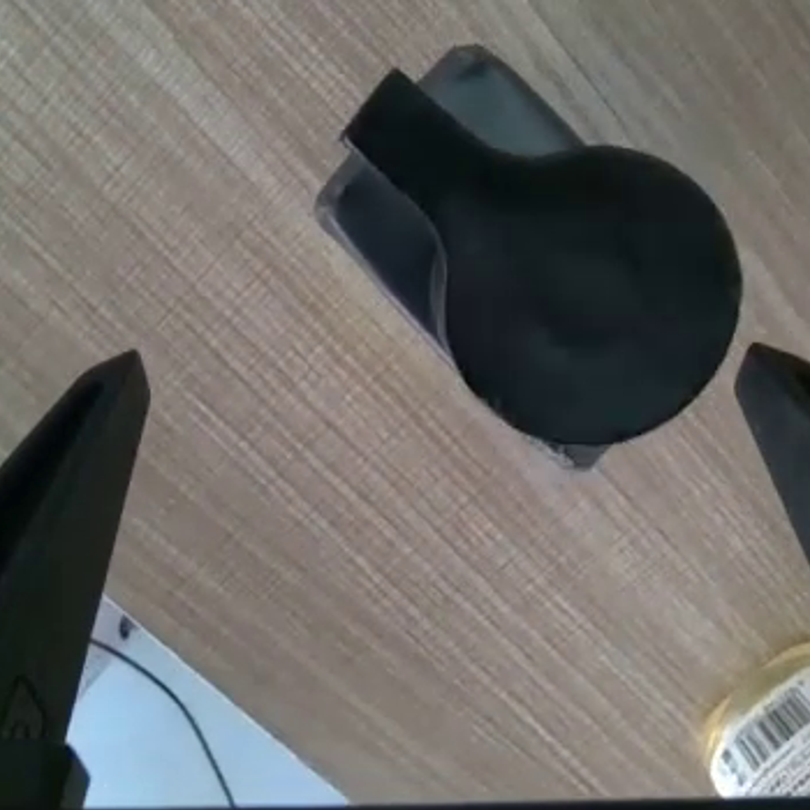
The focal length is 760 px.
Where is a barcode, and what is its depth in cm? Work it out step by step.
Location: (790, 713)
Edge pixels: (742, 756), (807, 699)
Apparent size = sqrt((807 - 742)^2 + (756 - 699)^2) = 86 px
Actual size: about 2.5 cm
Distance = focal length * actual size / apparent size = 760 * 2.5 / 86 = 22.1 cm
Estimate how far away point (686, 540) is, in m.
0.230
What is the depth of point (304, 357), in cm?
21.6
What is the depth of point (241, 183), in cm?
20.5
